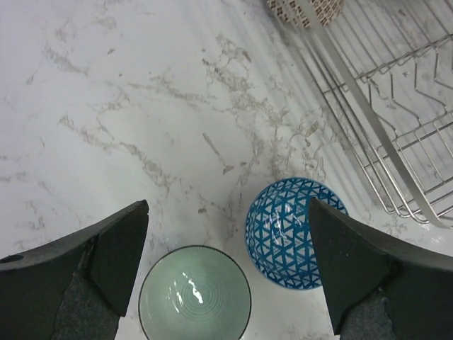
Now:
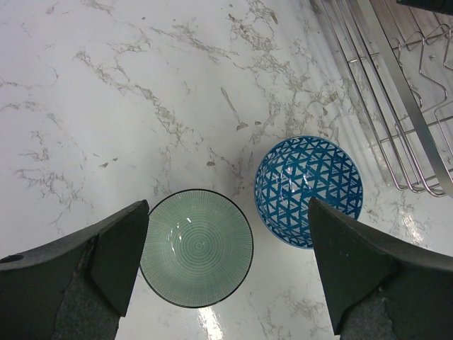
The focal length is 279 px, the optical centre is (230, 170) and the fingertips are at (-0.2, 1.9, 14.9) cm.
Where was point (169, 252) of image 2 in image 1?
[171, 307]
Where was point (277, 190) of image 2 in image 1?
[269, 230]
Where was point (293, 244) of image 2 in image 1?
[289, 288]
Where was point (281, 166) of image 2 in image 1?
[270, 205]
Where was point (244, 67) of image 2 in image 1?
[223, 110]
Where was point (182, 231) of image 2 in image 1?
[181, 284]
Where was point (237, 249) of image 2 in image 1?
[236, 296]
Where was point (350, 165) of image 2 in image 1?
[336, 200]
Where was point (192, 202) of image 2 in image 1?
[188, 255]
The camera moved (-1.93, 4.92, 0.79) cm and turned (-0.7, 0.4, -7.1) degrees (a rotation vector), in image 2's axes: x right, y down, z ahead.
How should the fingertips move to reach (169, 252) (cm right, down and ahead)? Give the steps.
Match in image 1: (171, 307)
Lens distortion: small
With the camera's turn undone = (171, 307) rotated by (0.7, -0.4, 7.1) degrees = (153, 295)
Parallax in y = 295 - 252 = 43 px
Pixels from centre = 295 - 170 = 125 px
Depth = (focal length * move down - pixels from centre * move ahead) / parallax = (279 * 4.92 - 125 * 0.79) / 43 = (1372.68 - 98.75) / 43 = 1273.93 / 43 = 29.6 cm
Right of the camera = (x - centre x) * depth / focal length = (169 - 230) * 29.6 / 279 = -6.5 cm
Down from the camera = (y - centre y) * depth / focal length = (252 - 170) * 29.6 / 279 = 8.7 cm
From the fingertips = (right, down, depth) - fingertips = (-6.5, 8.7, 29.6) - (-0.2, 1.9, 14.9) = (-6.3, 6.8, 14.7) cm
Would the fingertips close on that exact spot? no
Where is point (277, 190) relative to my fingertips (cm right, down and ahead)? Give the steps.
Match in image 1: (269, 230)
Lens distortion: small
With the camera's turn undone = (269, 230) rotated by (0.7, -0.4, 7.1) degrees = (259, 231)
Parallax in y = 231 - 190 = 41 px
Pixels from centre = 231 - 170 = 61 px
Depth = (focal length * move down - pixels from centre * move ahead) / parallax = (279 * 4.92 - 61 * 0.79) / 41 = (1372.68 - 48.19) / 41 = 1324.49 / 41 = 32.3 cm
Right of the camera = (x - centre x) * depth / focal length = (277 - 230) * 32.3 / 279 = 5.4 cm
Down from the camera = (y - centre y) * depth / focal length = (190 - 170) * 32.3 / 279 = 2.3 cm
From the fingertips = (right, down, depth) - fingertips = (5.4, 2.3, 32.3) - (-0.2, 1.9, 14.9) = (5.6, 0.4, 17.4) cm
Would the fingertips close on that exact spot? no
